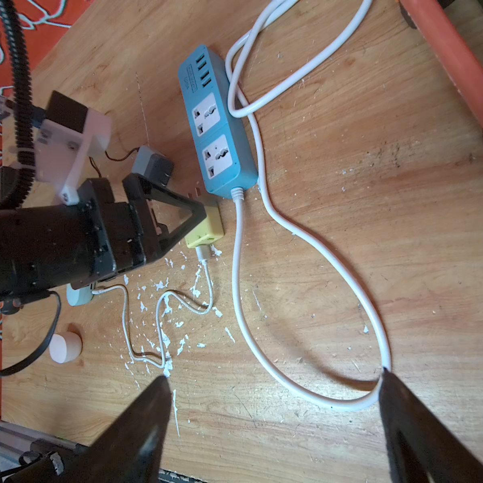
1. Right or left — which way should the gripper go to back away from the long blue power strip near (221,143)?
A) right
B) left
A
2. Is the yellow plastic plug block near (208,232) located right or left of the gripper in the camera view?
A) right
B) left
B
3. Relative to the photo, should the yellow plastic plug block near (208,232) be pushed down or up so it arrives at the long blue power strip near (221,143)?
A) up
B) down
A
